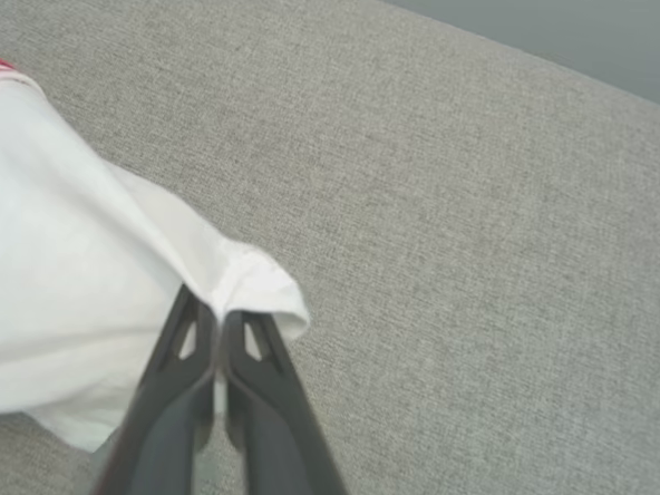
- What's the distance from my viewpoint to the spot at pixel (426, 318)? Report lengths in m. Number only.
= 0.225
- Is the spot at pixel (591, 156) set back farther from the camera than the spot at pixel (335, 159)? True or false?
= true
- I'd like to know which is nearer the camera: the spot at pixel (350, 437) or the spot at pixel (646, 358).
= spot at pixel (350, 437)
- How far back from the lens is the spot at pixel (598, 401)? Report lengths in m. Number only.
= 0.234
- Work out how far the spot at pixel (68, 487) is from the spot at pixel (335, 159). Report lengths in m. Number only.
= 0.164
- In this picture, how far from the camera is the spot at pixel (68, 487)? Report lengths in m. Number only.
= 0.167
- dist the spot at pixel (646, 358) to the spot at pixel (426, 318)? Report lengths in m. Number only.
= 0.090
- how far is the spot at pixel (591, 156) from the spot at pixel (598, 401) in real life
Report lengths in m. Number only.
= 0.115
